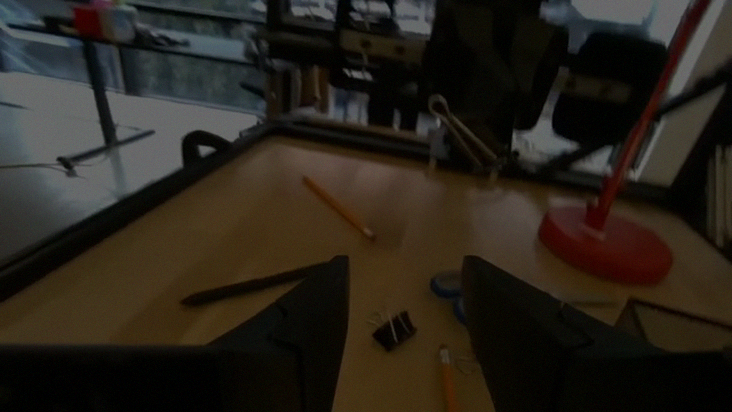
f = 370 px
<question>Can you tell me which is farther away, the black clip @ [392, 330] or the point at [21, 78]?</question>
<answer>point at [21, 78]</answer>
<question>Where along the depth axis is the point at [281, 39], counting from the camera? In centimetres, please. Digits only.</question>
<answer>106.1</answer>
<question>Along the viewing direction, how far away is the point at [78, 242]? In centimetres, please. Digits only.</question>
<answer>34.5</answer>
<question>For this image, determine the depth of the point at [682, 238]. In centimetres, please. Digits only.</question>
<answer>53.5</answer>
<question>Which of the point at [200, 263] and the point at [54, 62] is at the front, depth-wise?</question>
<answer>point at [200, 263]</answer>
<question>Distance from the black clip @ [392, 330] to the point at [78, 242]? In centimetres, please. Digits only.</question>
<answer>30.4</answer>
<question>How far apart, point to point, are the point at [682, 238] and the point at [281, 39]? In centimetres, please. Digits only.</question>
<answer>103.1</answer>
